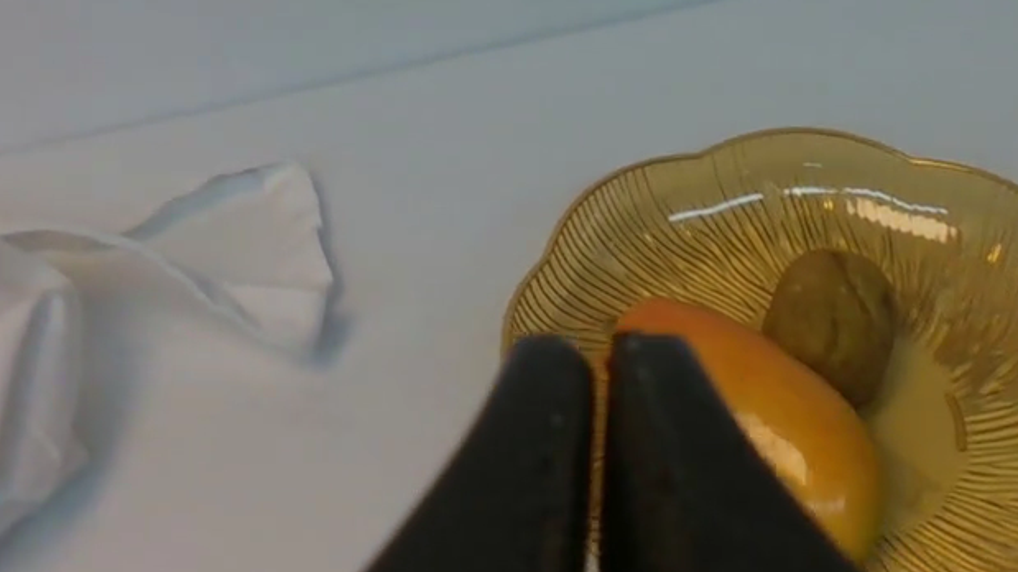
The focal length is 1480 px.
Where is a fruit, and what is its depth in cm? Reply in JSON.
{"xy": [803, 428], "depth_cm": 49.8}
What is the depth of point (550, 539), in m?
0.08
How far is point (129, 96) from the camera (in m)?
0.70
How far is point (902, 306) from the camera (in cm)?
61.2
